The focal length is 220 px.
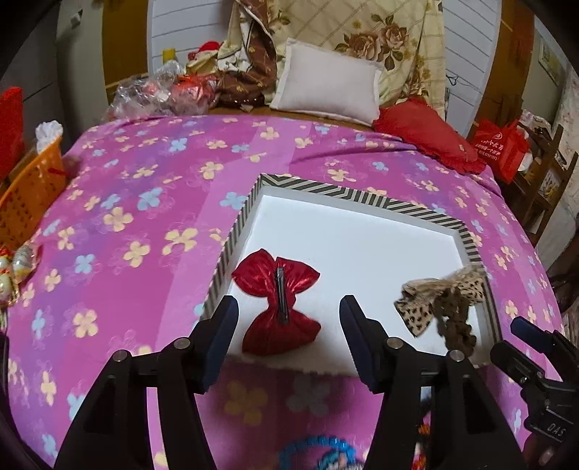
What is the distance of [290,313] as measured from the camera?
0.188 meters

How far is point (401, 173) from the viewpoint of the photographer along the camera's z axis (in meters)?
0.416

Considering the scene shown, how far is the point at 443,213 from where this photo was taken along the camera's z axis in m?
0.347

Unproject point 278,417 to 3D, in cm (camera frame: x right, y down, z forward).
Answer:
(-1.0, 14.2, 14.0)

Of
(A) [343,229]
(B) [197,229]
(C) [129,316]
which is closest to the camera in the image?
(C) [129,316]

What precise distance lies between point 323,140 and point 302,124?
0.103 metres

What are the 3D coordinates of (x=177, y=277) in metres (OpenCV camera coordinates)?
(-0.120, 0.037, 0.213)

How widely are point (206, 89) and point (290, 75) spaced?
31.1cm

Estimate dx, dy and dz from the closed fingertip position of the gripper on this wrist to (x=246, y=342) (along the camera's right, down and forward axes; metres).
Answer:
(-0.035, 0.047, 0.035)

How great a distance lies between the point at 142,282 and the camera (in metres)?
0.202

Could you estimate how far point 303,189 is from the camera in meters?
0.291

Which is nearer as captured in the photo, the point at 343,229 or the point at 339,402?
the point at 339,402

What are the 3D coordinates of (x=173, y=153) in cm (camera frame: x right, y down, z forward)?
(-23.3, -17.9, 37.4)

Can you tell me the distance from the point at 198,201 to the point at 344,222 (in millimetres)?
201

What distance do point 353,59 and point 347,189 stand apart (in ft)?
2.633

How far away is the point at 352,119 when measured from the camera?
682 mm

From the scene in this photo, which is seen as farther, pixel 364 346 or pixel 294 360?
pixel 294 360

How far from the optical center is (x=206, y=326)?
0.086m

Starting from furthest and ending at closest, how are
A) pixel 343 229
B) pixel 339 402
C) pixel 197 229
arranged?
pixel 343 229, pixel 197 229, pixel 339 402

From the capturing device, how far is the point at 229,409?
0.140m

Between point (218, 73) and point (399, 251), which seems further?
point (218, 73)

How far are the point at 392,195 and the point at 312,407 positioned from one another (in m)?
0.341

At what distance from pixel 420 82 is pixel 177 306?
1071 mm

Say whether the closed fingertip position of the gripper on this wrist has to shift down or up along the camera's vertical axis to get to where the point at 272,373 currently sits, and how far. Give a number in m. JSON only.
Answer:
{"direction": "down", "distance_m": 0.075}

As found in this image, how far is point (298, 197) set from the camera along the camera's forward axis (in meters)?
0.300

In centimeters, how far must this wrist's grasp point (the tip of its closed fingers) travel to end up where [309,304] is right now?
8.5

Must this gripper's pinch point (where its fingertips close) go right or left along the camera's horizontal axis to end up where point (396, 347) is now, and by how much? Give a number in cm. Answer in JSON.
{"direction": "right", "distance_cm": 4.0}
